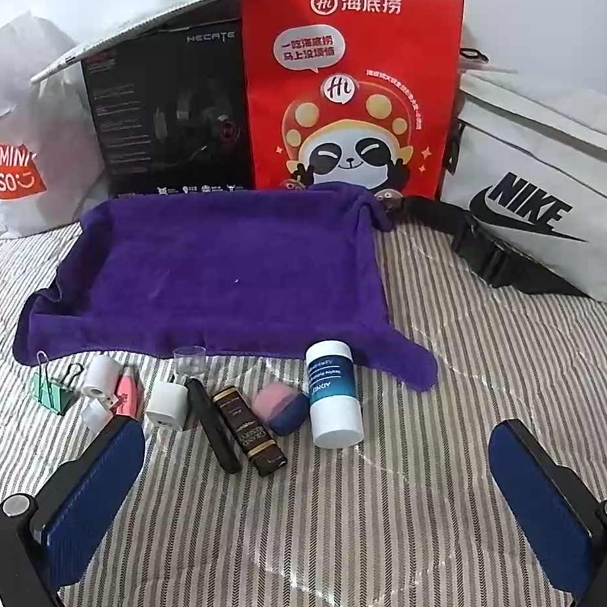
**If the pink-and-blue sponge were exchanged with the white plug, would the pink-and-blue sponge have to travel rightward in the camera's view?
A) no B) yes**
A

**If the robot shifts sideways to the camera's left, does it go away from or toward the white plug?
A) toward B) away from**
A

